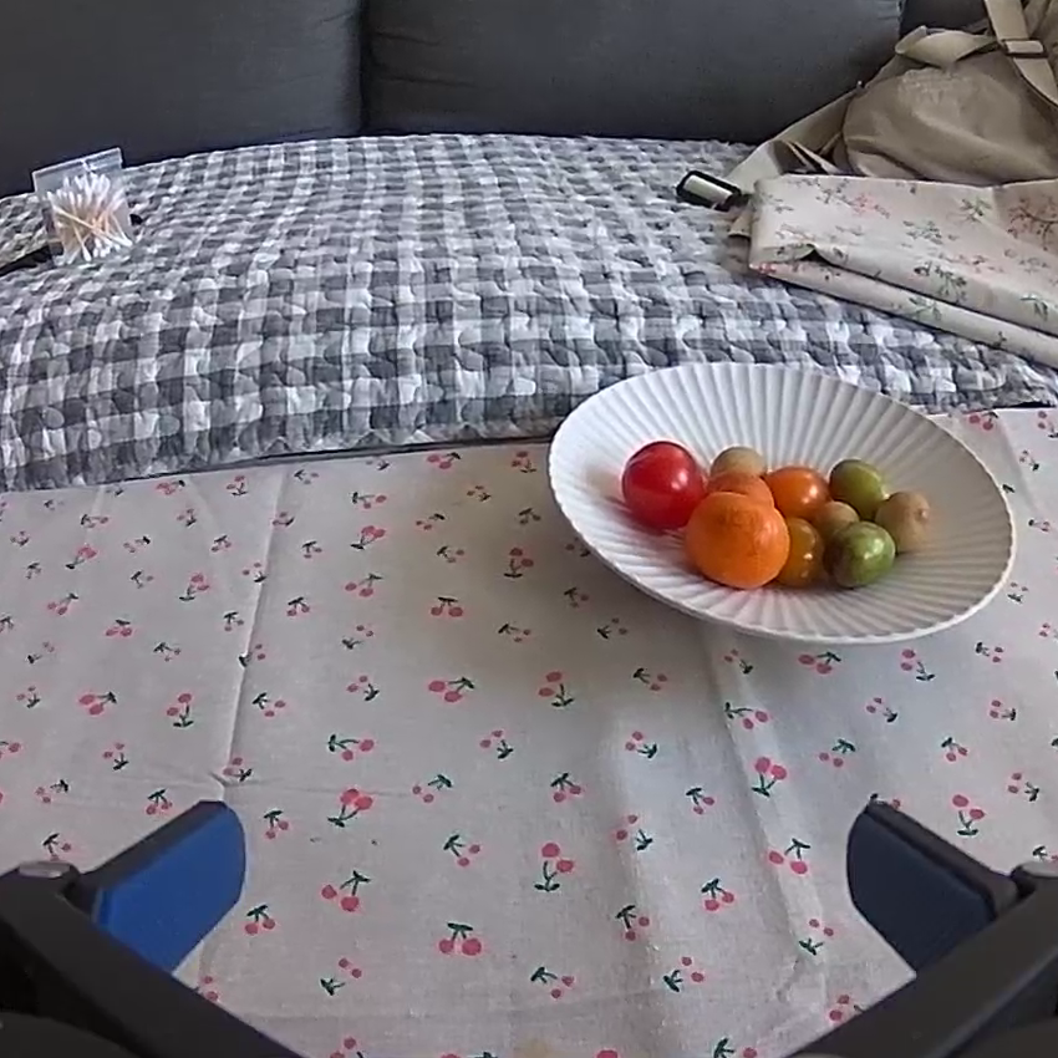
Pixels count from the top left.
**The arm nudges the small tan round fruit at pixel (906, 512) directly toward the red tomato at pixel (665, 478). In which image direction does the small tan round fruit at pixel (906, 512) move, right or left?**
Left.

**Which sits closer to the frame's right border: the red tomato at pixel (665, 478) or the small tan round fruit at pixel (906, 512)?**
The small tan round fruit.

